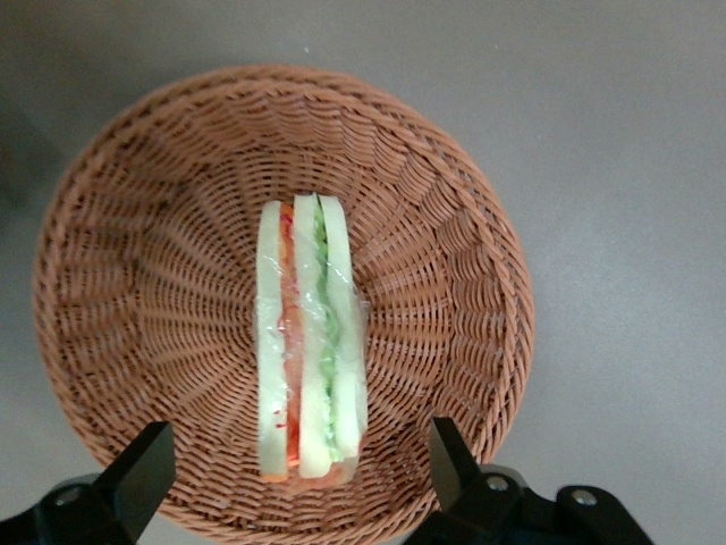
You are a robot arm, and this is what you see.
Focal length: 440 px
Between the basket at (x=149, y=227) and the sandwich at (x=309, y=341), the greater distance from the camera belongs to the basket.
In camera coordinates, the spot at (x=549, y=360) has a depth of 30 centimeters.
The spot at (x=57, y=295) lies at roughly 26 centimeters from the camera.
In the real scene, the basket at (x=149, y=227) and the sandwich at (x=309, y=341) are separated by 15 centimeters, point to point.
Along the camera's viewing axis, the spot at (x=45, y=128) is 29 centimeters out.
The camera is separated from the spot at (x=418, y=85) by 27 centimeters.
